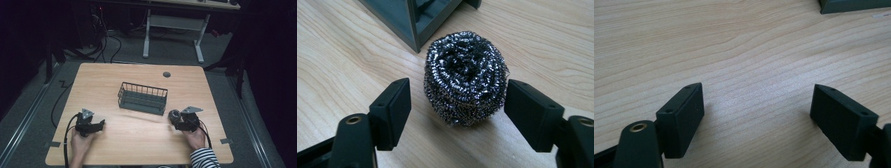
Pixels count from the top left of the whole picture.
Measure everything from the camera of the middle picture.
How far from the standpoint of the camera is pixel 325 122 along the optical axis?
0.396 ft

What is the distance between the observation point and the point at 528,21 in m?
0.168

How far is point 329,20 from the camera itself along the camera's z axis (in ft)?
0.567

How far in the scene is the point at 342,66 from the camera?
5.69 inches

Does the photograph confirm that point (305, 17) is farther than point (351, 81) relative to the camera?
Yes

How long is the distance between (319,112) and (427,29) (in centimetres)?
11.4

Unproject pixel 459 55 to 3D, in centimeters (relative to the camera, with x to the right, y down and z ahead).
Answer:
(0.8, -1.5, 8.1)

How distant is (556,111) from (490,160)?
0.063 meters

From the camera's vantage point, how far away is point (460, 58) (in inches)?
3.17

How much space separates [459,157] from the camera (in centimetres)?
10.8

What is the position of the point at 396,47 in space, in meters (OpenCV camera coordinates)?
(-0.050, -0.037, 0.154)

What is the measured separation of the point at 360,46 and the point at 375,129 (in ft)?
0.392

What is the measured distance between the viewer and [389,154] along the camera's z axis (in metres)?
0.110

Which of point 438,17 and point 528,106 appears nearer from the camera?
point 528,106

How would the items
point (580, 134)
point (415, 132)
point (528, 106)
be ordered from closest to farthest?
point (580, 134), point (528, 106), point (415, 132)

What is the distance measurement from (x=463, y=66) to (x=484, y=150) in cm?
6.8

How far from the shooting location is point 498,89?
0.076 m
